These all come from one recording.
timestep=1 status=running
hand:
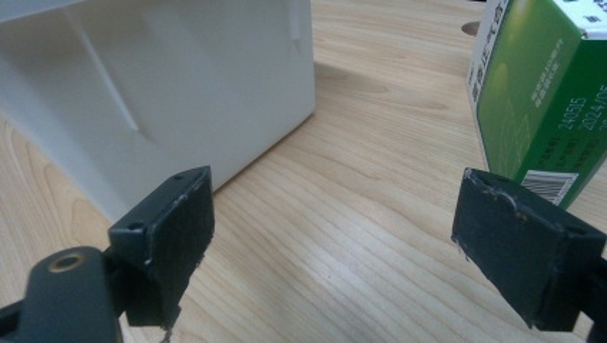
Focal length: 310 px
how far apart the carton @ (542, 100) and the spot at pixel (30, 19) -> 17.9 centimeters
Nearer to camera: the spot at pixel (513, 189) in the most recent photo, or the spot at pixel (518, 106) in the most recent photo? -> the spot at pixel (513, 189) in the most recent photo
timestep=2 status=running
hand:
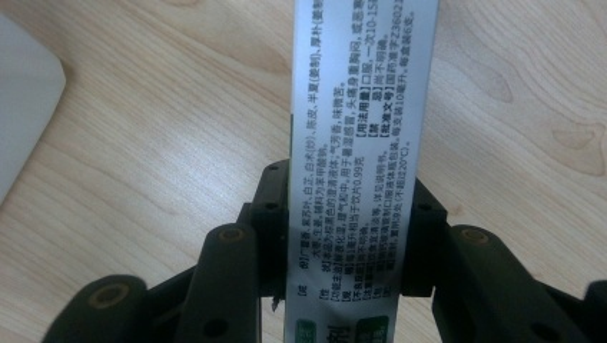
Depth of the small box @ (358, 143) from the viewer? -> 6.8 centimeters
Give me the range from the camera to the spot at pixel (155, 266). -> 17.2 centimeters
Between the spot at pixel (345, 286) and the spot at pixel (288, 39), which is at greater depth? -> the spot at pixel (288, 39)
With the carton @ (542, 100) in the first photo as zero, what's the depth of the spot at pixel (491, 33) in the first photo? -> 7.4 centimeters
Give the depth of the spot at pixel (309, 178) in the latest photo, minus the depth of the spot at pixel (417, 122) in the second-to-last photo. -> -15.6 centimeters
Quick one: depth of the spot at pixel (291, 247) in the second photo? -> 7.5 centimeters
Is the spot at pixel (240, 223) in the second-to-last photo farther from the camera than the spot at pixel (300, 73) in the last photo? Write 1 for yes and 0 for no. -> 1
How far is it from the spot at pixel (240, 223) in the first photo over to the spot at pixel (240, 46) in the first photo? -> 9.5 centimeters
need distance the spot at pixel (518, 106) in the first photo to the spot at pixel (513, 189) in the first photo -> 8.9 centimeters
